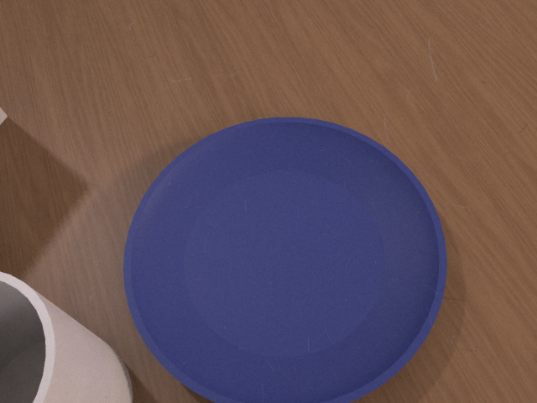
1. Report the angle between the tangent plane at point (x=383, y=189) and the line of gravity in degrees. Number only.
62
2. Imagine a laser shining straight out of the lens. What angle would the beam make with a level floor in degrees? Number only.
61
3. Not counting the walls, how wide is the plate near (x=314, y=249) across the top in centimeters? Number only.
14.7
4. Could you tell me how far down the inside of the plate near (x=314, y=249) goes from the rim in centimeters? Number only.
1.3
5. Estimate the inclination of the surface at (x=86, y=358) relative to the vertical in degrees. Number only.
0
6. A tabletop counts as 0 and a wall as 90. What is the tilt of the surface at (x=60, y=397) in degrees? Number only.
90
